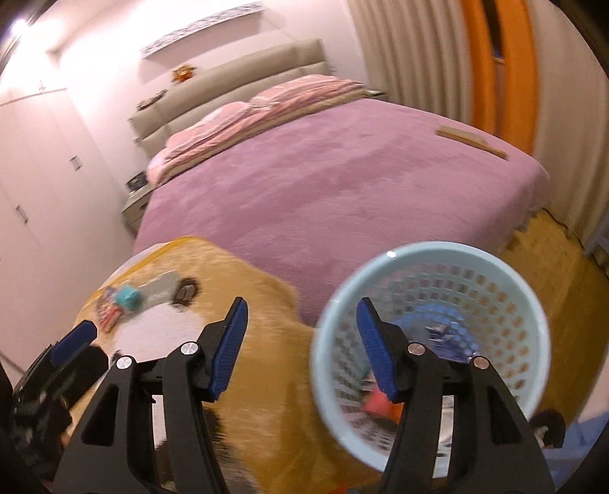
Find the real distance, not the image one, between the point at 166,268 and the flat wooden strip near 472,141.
43.4 inches
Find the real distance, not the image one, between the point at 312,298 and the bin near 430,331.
9.4 inches
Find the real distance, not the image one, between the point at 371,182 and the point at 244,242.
16.6 inches
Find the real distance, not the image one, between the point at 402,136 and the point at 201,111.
64.4 inches
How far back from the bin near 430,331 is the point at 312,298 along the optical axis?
5.1 inches
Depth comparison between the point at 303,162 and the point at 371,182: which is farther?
The point at 303,162
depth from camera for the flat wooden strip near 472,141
27.9 inches
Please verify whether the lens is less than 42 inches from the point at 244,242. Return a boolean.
True
